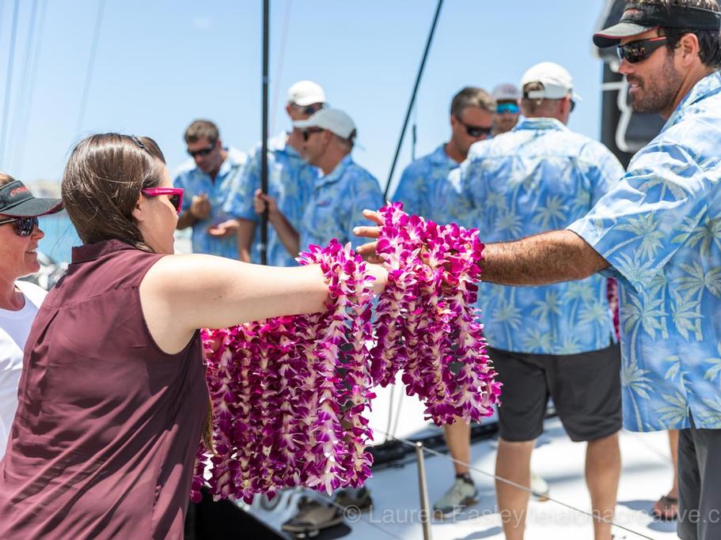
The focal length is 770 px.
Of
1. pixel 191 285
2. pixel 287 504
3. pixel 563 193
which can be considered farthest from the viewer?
pixel 287 504

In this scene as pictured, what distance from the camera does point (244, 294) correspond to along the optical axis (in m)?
1.42

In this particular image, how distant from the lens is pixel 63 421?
142 centimetres

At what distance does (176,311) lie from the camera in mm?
1387

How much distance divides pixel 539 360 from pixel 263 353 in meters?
1.62

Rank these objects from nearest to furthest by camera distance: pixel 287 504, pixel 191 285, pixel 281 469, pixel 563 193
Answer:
1. pixel 191 285
2. pixel 281 469
3. pixel 563 193
4. pixel 287 504

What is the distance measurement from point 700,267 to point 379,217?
80cm

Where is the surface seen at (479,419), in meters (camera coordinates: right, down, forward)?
(0.30, 0.37, 1.90)

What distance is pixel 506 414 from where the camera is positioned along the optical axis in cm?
316

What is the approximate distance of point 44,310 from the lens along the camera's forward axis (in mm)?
1507

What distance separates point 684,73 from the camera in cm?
198

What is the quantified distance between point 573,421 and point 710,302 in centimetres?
134

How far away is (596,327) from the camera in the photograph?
311cm

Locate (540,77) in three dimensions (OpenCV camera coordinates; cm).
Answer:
(78, -84, 332)

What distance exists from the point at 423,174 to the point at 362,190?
23.6 inches

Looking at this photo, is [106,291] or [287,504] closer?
[106,291]

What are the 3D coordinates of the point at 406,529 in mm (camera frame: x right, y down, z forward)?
(174, 982, 2899)

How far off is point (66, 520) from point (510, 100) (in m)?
3.96

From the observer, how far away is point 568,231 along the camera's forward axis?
183 cm

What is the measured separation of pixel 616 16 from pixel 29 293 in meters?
1.97

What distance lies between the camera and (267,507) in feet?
12.1

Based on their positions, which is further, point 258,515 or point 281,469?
point 258,515

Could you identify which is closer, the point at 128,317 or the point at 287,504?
the point at 128,317
